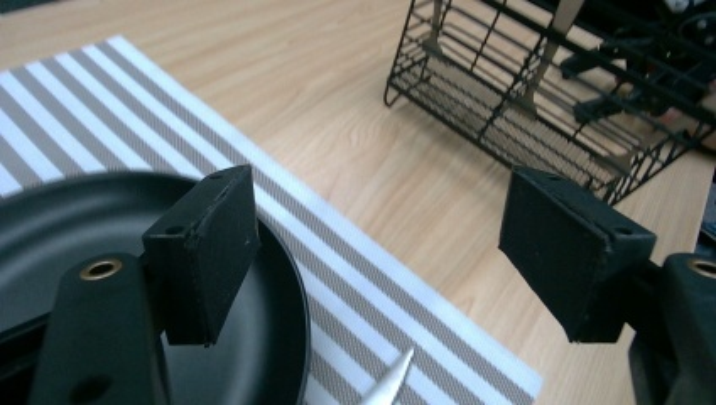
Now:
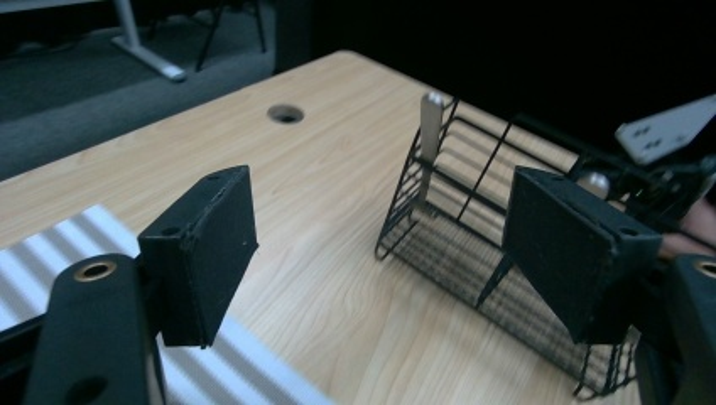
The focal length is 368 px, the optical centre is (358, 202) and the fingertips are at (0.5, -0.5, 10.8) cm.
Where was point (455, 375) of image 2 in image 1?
[449, 201]
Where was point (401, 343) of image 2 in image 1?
[400, 172]
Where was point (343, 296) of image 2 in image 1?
[350, 129]
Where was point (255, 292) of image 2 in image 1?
[266, 118]
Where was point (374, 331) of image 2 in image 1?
[375, 160]
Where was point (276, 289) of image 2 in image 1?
[286, 117]
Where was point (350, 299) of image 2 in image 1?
[356, 133]
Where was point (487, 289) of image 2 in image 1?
[486, 125]
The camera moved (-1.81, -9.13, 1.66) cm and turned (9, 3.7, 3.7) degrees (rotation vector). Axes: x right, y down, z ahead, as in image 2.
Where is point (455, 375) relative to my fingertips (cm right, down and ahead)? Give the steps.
Same point in image 1: (449, 201)
Lens distortion: small
Corrected for the turn = (449, 201) rotated by (-9, -3.7, -3.7) degrees = (427, 254)
Shift in y = 254 - 375 = -121 px
Pixels from centre = 254 - 202 = 52 px
Depth = (focal length · move down - pixels from centre · move ahead) / shift = (368 · (-9.13) - 52 · 1.66) / (-121) = (-3359.84 - 86.32) / (-121) = -3446.16 / (-121) = 28.5 cm
Right of the camera = (x - centre x) · depth / focal length = (455 - 358) · 28.5 / 368 = 7.5 cm
Down from the camera = (y - centre y) · depth / focal length = (375 - 202) · 28.5 / 368 = 13.4 cm
Offset = (right, down, depth) - fingertips = (7.5, 13.4, 28.5) - (0.5, -0.5, 10.8) = (7.0, 13.9, 17.7) cm
Between the fingers? no
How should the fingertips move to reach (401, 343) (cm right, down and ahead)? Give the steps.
Same point in image 1: (400, 172)
Lens distortion: small
Corrected for the turn = (400, 172) rotated by (-9, -3.7, -3.7) degrees = (376, 228)
Shift in y = 228 - 343 = -115 px
Pixels from centre = 228 - 202 = 26 px
Depth = (focal length · move down - pixels from centre · move ahead) / shift = (368 · (-9.13) - 26 · 1.66) / (-115) = (-3359.84 - 43.16) / (-115) = -3403 / (-115) = 29.6 cm
Right of the camera = (x - centre x) · depth / focal length = (401 - 358) · 29.6 / 368 = 3.5 cm
Down from the camera = (y - centre y) · depth / focal length = (343 - 202) · 29.6 / 368 = 11.3 cm
Offset = (right, down, depth) - fingertips = (3.5, 11.3, 29.6) - (0.5, -0.5, 10.8) = (3.0, 11.8, 18.8) cm
Between the fingers? no
